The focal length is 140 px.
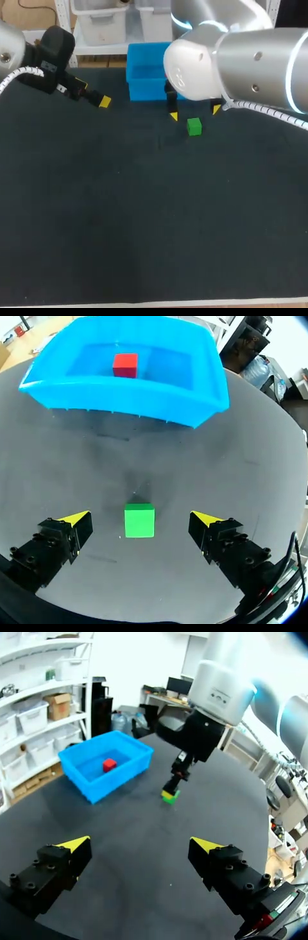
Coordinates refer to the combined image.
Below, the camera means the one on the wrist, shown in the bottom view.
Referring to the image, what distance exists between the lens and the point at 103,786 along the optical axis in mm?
292

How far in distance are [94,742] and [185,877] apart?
43.7 centimetres

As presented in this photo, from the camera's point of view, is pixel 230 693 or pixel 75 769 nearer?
pixel 230 693

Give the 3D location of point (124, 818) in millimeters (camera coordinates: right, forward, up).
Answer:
(-64, 292, -72)

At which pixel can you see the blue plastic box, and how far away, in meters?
(90, 776), 0.352 meters

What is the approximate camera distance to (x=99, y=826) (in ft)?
0.850

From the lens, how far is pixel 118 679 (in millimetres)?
1581

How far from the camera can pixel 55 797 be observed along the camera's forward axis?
0.274m

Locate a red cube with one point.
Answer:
[110,765]

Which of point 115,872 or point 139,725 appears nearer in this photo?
point 115,872

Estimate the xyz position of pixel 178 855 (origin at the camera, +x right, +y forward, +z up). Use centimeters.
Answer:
(5.4, 25.7, -14.6)

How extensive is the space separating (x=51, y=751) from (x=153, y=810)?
136.2 centimetres

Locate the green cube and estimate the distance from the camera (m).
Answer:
(170, 800), 0.350 m

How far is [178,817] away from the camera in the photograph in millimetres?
330

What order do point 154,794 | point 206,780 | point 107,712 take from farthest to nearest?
point 107,712 → point 206,780 → point 154,794

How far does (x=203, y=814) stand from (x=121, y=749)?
0.343 m

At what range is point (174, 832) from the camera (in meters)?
0.297

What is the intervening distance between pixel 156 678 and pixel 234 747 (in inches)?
83.64

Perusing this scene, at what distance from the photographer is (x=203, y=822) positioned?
1.108ft

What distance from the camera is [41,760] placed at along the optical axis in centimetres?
101.4
